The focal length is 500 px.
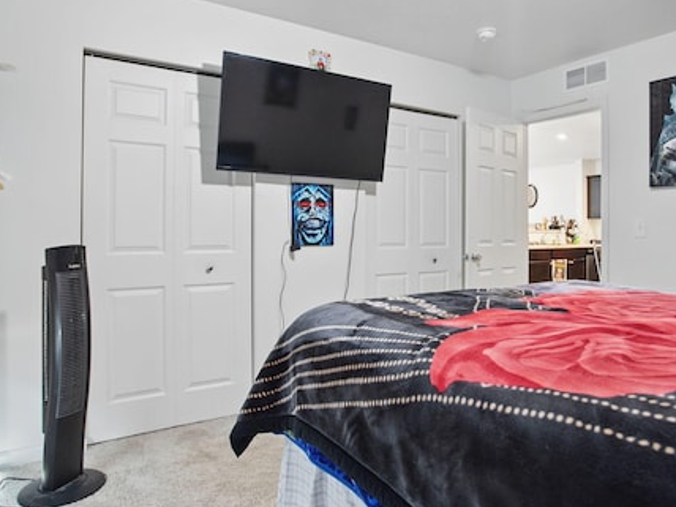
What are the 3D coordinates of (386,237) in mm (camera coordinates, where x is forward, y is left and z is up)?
(3709, -368, 121)

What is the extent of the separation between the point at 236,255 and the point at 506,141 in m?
2.48

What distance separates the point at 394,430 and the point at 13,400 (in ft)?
7.72

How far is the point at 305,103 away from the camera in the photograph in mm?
3149

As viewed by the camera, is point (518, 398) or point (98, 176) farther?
point (98, 176)

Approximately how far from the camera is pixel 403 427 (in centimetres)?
96

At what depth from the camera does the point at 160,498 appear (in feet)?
7.25

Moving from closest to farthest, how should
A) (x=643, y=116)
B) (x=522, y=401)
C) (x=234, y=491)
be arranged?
(x=522, y=401) < (x=234, y=491) < (x=643, y=116)

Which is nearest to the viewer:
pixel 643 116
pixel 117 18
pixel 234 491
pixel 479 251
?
pixel 234 491

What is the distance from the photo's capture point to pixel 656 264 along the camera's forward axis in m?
3.31

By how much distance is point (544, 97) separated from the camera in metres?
4.00

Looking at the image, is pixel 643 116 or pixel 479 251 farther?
pixel 479 251

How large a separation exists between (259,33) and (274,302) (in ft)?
5.64

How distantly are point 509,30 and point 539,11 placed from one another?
12.5 inches

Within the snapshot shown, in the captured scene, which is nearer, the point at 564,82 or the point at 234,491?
the point at 234,491

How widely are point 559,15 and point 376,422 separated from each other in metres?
2.94

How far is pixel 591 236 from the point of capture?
7465 millimetres

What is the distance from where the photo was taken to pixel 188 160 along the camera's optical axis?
3027 millimetres

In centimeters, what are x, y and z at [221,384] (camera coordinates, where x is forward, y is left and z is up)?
(319, 70, -80)

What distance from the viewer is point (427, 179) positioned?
387 cm

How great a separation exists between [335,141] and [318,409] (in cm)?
232

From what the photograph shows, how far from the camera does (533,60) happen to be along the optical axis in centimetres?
376

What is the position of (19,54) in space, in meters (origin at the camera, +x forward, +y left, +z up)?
(2.57, 1.55, 0.98)
